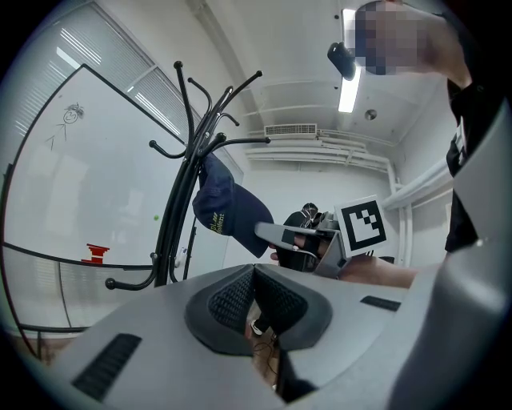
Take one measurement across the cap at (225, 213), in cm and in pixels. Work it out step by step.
True size ~ 9.9 cm
Endpoints: (210, 229), (248, 191)
Size in the image = sqrt((248 - 210)**2 + (229 - 191)**2) = 54 px
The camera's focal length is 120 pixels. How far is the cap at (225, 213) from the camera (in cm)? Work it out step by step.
Distance = focal length * true size / size in the image = 120 * 9.9 / 54 = 22.0 cm
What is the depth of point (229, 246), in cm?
222.4
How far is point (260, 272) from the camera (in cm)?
9.6
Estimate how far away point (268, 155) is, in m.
2.347
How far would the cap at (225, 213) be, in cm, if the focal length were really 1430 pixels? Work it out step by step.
Distance = focal length * true size / size in the image = 1430 * 9.9 / 54 = 262.2 cm
